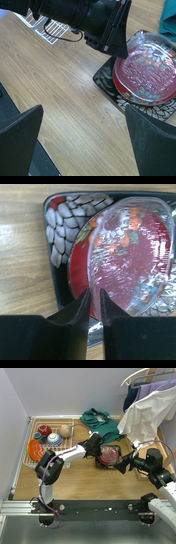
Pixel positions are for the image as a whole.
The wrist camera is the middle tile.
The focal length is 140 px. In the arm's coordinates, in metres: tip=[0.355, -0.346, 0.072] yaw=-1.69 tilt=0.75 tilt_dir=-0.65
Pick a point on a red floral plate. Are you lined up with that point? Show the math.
Red floral plate: at (79, 275)
Where the gripper would land if it went straight down: (88, 285)
Error right in the picture ~ -0.009 m
Error up in the picture ~ 0.012 m
Picture right, in the arm's axes = (cos(yaw), sin(yaw)) = (cos(-1.69), sin(-1.69)) = (-0.119, -0.993)
Picture up, in the arm's axes = (-sin(yaw), cos(yaw)) = (0.993, -0.119)
Move = error right * picture right + error up * picture up = -0.009 * (-0.119, -0.993) + 0.012 * (0.993, -0.119) = (0.013, 0.008) m
Goal = tip + move = (0.355, -0.346) + (0.013, 0.008) = (0.368, -0.338) m
Distance to move = sqrt(0.013**2 + 0.008**2) = 0.015 m
Lined up (within 0.02 m)? 0.015 < 0.02, so yes
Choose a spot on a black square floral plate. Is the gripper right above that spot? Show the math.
Black square floral plate: at (58, 228)
Where the gripper would land if it went straight down: (88, 285)
Error right in the picture ~ -0.029 m
Error up in the picture ~ 0.064 m
Picture right, in the arm's axes = (cos(yaw), sin(yaw)) = (cos(-1.69), sin(-1.69)) = (-0.119, -0.993)
Picture up, in the arm's axes = (-sin(yaw), cos(yaw)) = (0.993, -0.119)
Move = error right * picture right + error up * picture up = -0.029 * (-0.119, -0.993) + 0.064 * (0.993, -0.119) = (0.067, 0.021) m
Goal = tip + move = (0.355, -0.346) + (0.067, 0.021) = (0.422, -0.325) m
Distance to move = sqrt(0.067**2 + 0.021**2) = 0.070 m
Lined up (within 0.02 m)? 0.070 >= 0.02, so no
